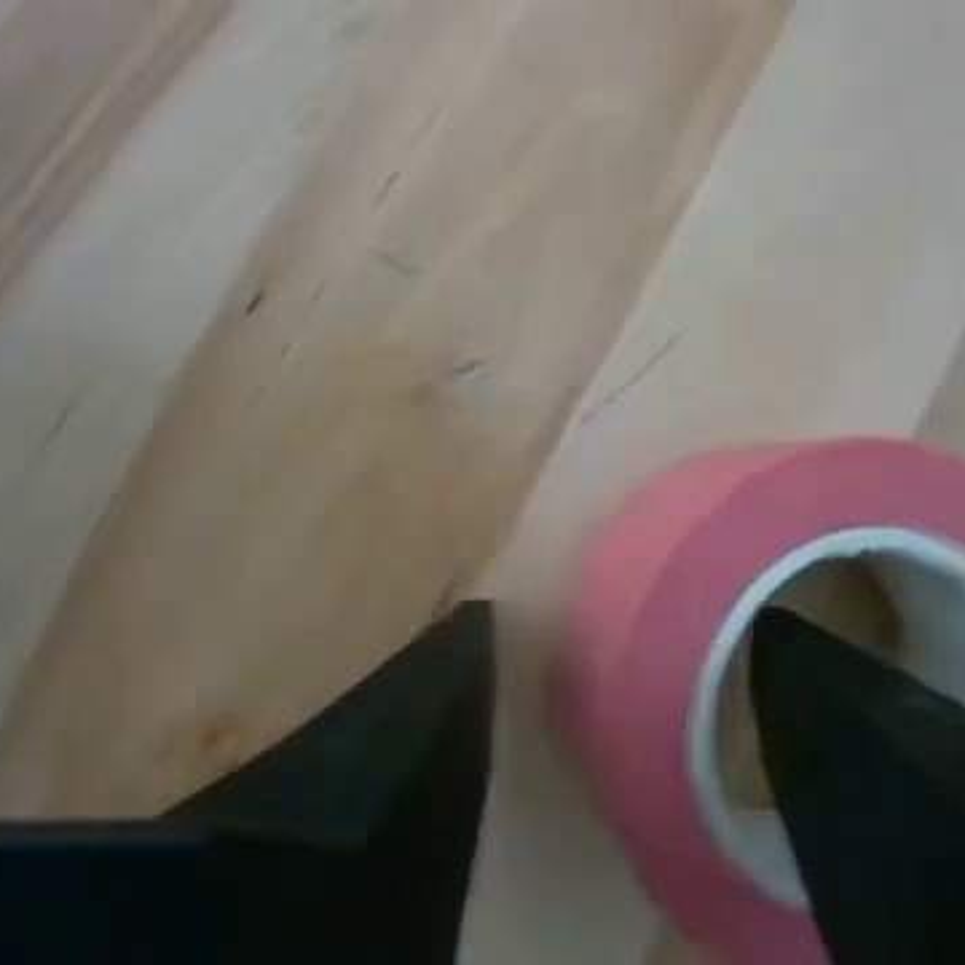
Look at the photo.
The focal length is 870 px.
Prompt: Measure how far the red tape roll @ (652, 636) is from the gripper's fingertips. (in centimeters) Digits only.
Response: 1.5

